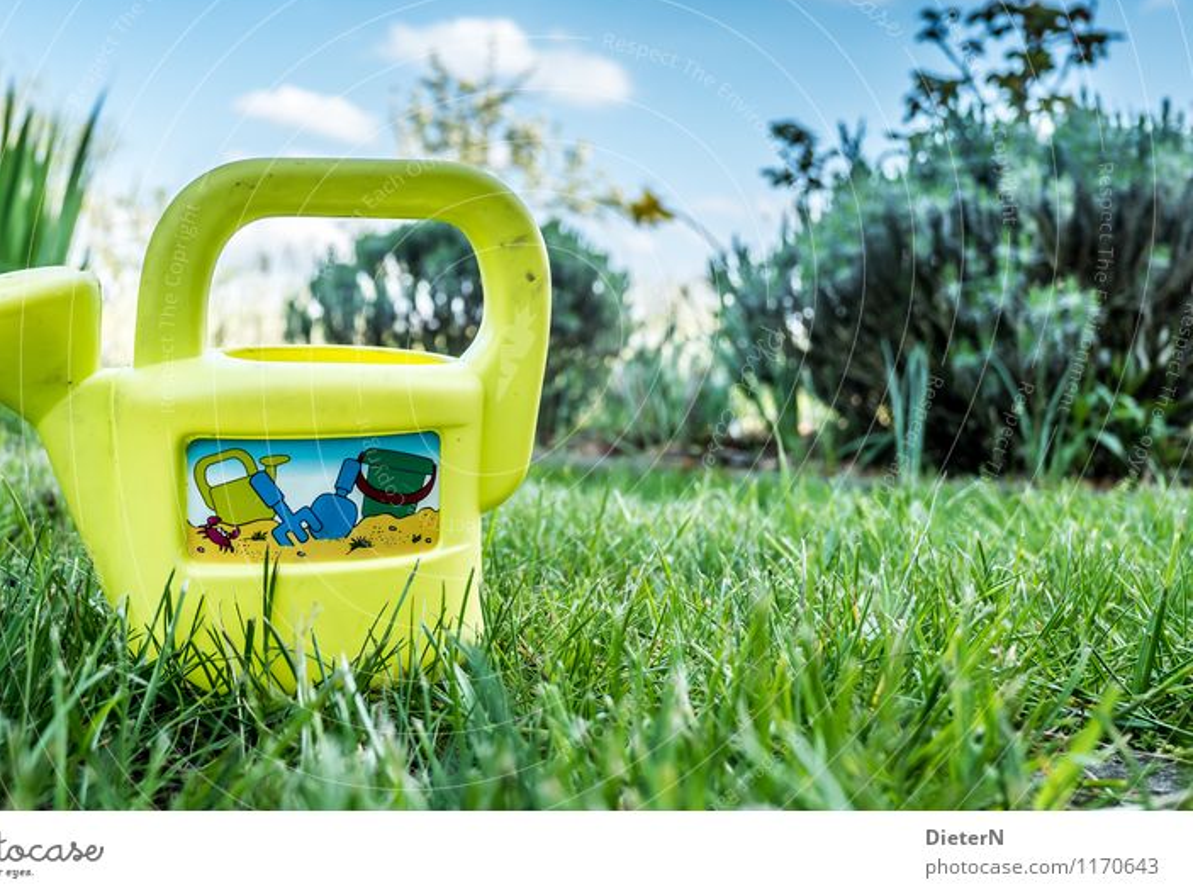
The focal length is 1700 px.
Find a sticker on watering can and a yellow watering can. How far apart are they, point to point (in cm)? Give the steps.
Sticker on watering can: pixel (311, 499), depth ≈ 60.1 cm
Yellow watering can: pixel (274, 419), depth ≈ 59.0 cm
Offset across the image ≈ 3.1 cm
Depth offset = 60.1 − 59.0 = 1.1 cm
Straight-line distance = √(offset across the image² + depth offset²) = √(3.1² + 1.1²) = 3.3 cm
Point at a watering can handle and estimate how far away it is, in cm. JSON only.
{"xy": [369, 199], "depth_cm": 61.8}
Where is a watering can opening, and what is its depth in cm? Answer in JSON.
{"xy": [336, 355], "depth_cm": 67.1}
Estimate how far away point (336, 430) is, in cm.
59.7
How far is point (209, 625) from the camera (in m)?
0.605
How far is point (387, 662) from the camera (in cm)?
61.6
